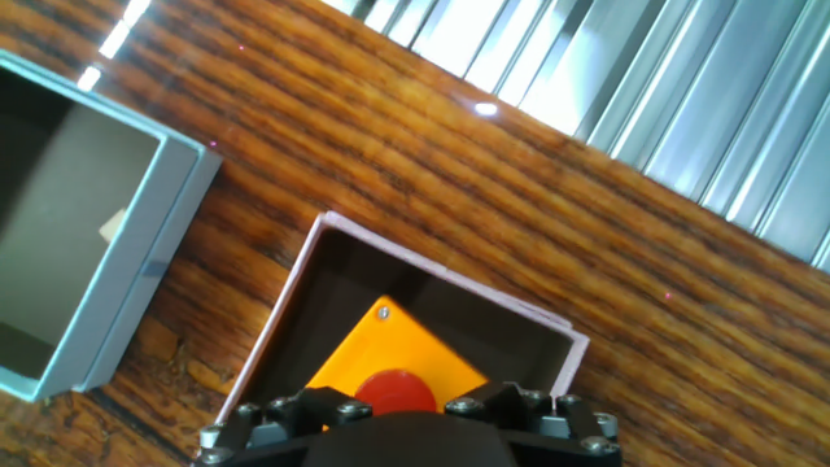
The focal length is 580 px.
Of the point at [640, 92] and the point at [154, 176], the point at [640, 92] is lower.
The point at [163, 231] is 3.1 centimeters above the table.
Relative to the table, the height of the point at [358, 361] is 7.1 centimeters.
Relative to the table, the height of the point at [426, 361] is 7.2 centimeters.
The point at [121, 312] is 3.1 centimeters above the table.
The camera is 36.5 centimeters above the table.
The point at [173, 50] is 0.0 centimeters above the table.
